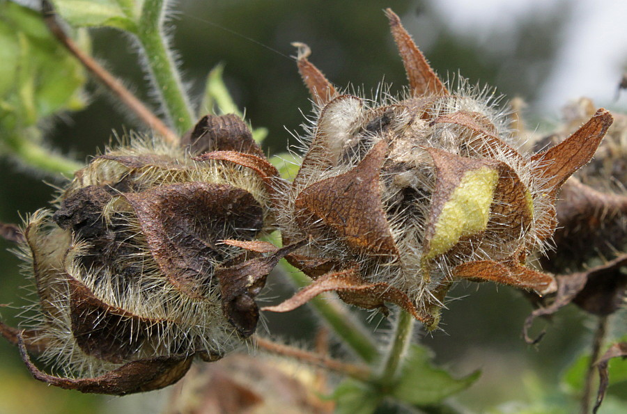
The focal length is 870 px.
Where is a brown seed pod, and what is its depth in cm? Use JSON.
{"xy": [419, 193], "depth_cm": 7.0}
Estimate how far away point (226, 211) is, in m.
0.076
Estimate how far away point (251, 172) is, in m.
0.078
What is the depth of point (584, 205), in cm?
9.5
